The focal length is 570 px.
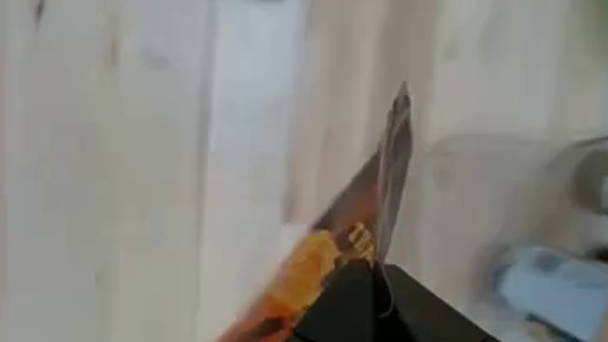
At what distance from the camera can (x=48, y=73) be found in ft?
0.856

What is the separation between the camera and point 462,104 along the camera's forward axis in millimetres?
341

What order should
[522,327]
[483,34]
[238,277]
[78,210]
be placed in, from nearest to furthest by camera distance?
[78,210] < [238,277] < [483,34] < [522,327]

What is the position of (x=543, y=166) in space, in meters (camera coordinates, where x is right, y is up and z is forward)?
(0.157, 0.003, 0.370)

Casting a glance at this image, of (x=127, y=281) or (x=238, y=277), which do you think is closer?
(x=127, y=281)

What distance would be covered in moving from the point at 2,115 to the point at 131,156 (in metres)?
0.057

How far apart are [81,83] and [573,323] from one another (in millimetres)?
274

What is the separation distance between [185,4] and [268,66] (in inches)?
1.96

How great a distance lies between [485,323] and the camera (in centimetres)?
37.5

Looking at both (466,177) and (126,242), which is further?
(466,177)

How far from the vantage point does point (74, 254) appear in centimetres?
27.7

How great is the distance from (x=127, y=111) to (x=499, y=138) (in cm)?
22.0

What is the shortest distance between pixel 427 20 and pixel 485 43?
0.042 metres

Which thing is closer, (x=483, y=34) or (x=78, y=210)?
(x=78, y=210)

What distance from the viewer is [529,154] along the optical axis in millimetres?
364

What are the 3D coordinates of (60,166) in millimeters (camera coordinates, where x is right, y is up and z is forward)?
(-113, 2, 269)

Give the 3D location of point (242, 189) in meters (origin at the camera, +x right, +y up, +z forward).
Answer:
(-0.032, -0.010, 0.302)

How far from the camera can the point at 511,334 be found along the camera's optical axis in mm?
382

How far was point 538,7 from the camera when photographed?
34.8cm

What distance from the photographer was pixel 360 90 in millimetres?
316

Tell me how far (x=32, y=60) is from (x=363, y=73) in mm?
163

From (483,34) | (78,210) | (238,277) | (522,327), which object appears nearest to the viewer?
(78,210)

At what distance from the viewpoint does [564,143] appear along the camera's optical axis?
1.224ft
